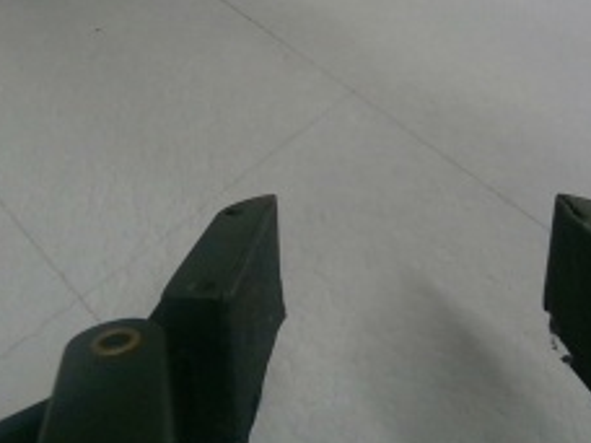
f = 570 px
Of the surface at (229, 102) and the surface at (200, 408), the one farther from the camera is the surface at (229, 102).
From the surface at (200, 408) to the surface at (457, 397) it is 7 centimetres.
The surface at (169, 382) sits 6 centimetres from the camera.
